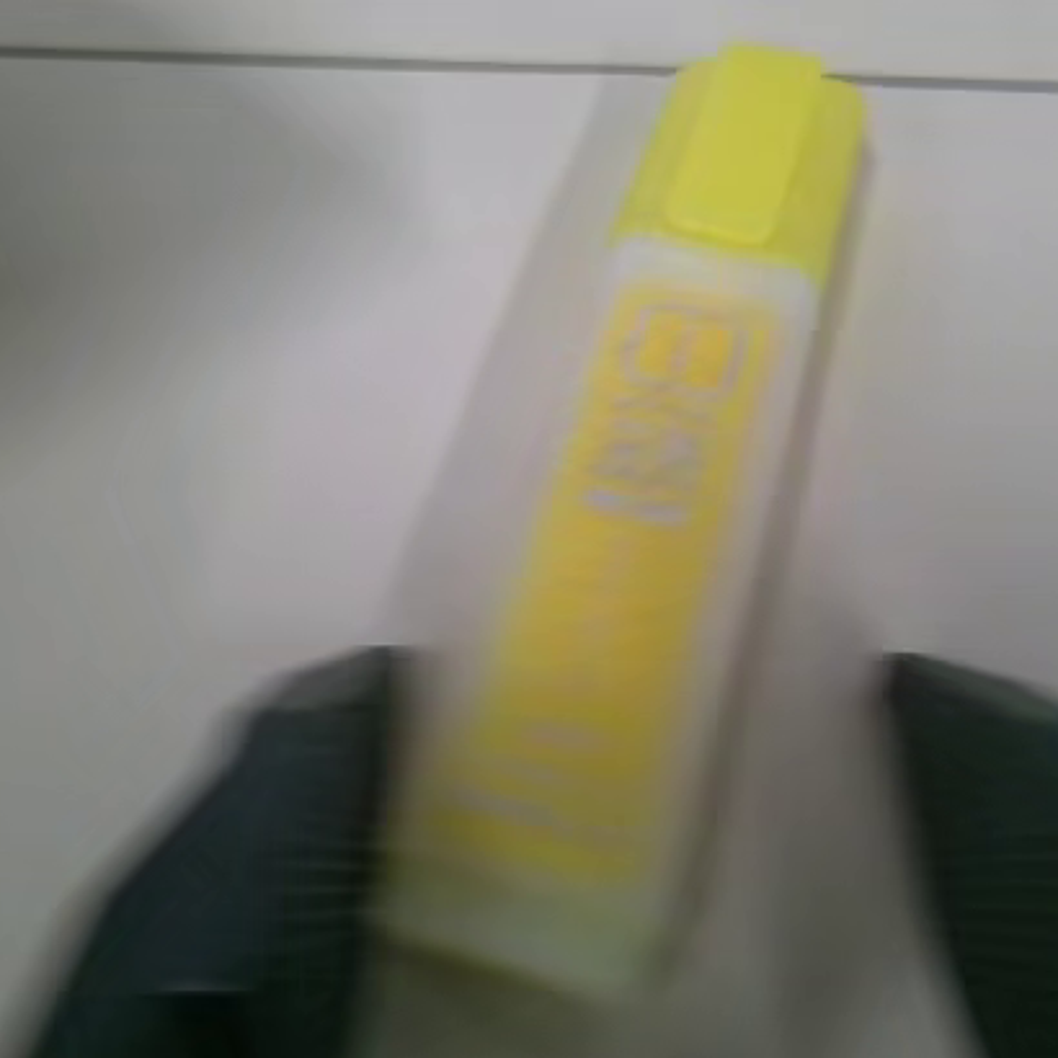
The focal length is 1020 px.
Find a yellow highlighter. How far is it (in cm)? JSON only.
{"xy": [543, 845], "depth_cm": 8.4}
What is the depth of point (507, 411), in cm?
12.0
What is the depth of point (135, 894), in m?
0.07
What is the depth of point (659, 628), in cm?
8.9
